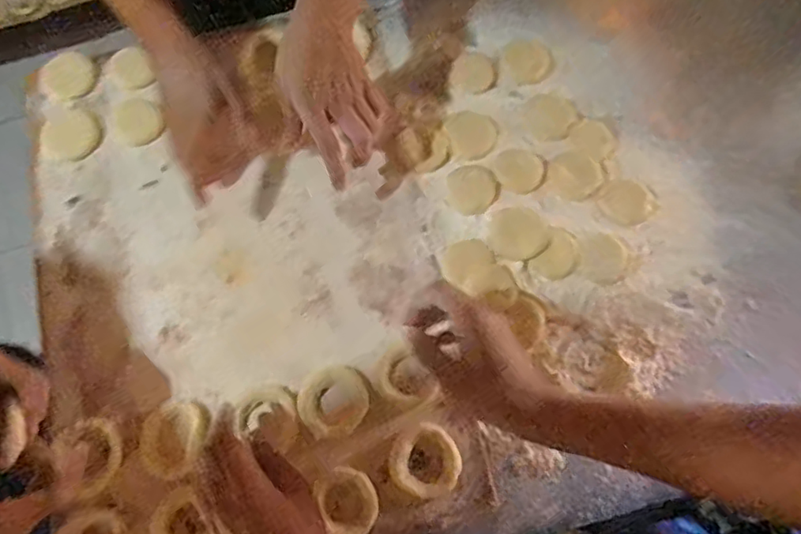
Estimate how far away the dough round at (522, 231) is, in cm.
61.8
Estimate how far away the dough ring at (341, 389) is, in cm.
58.7
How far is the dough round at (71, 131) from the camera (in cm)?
67.5
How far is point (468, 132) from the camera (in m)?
0.656
